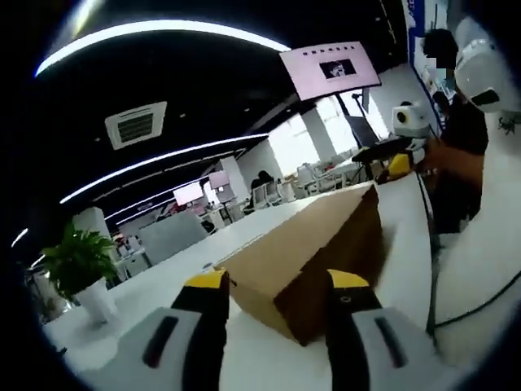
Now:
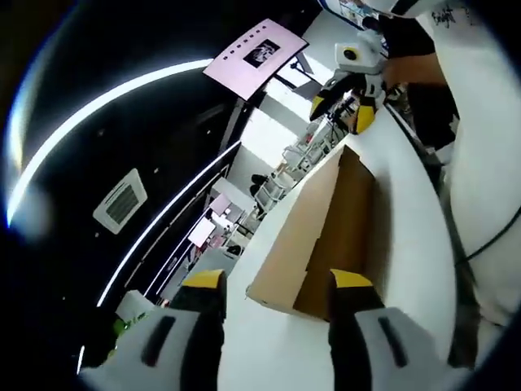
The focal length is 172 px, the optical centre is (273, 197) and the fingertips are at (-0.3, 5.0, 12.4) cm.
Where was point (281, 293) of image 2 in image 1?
[264, 281]
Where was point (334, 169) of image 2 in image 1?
[354, 200]
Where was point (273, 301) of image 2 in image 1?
[251, 286]
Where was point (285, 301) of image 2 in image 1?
[265, 291]
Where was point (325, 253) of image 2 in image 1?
[321, 264]
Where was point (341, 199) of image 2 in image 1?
[348, 231]
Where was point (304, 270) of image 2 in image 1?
[299, 269]
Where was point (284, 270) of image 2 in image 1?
[270, 262]
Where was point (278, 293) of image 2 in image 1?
[262, 280]
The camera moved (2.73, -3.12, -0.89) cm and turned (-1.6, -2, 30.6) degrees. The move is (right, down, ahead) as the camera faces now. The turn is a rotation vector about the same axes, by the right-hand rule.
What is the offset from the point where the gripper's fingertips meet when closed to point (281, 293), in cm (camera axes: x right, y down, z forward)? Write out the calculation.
In image 1: (264, 281)
Lens distortion: large, but it has little effect on this depth
With the camera's turn undone = (264, 281) rotated by (1.6, 2, -30.6) degrees = (312, 267)
Shift in x = 312 - 281 = 31 px
Pixels from centre = 312 - 273 = 39 px
Depth = (focal length * move right - pixels from centre * move ahead) / shift = (172 * 2.73 - 39 * (-0.89)) / 31 = (469.56 - (-34.71)) / 31 = 504.27 / 31 = 16.3 cm
Right of the camera ~ 0.9 cm
Down from the camera ~ 10.2 cm
From the fingertips = (right, down, depth) - fingertips = (0.9, 10.2, 16.3) - (-0.3, 5.0, 12.4) = (1.2, 5.2, 3.9) cm
Between the fingers? no
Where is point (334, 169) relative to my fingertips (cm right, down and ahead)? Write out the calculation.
In image 1: (354, 200)
Lens distortion: too large to triangulate
Depth by eye ~ 28.1 cm
Right of the camera ~ 10.5 cm
Down from the camera ~ -4.8 cm
From the fingertips = (right, down, depth) - fingertips = (10.5, -4.8, 28.1) - (-0.3, 5.0, 12.4) = (10.8, -9.8, 15.7) cm
Between the fingers? no
